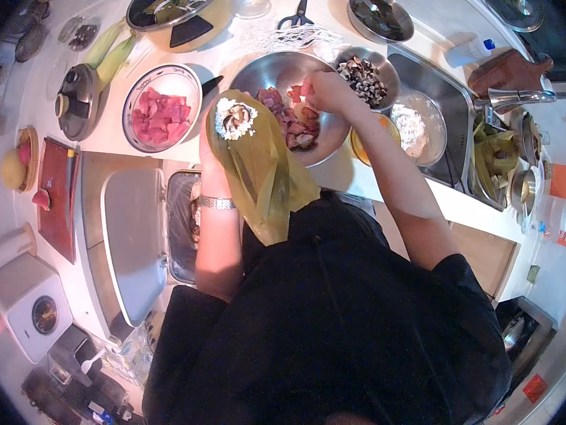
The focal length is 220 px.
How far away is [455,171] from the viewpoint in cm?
56.1

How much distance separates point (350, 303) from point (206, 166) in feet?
0.944

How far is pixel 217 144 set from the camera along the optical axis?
274 mm

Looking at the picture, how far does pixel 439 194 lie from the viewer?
55.0 cm

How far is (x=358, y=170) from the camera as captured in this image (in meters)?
0.499

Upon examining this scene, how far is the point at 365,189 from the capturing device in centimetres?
50.4

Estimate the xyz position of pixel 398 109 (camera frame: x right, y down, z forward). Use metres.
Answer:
(0.444, -0.402, 0.686)

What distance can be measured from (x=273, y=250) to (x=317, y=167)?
0.283 metres

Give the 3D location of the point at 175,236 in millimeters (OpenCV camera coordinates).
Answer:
(-336, 73, 618)

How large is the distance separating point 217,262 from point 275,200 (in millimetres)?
143

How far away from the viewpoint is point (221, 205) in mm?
298

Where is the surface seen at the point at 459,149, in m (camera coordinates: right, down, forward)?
(0.628, -0.227, 0.558)

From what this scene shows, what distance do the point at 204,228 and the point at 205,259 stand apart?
4.8 cm

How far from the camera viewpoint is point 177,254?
63.2 cm

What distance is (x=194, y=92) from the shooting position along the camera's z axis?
39.5 cm

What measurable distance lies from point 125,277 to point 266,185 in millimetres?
604

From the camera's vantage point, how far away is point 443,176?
583mm

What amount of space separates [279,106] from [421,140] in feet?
1.986
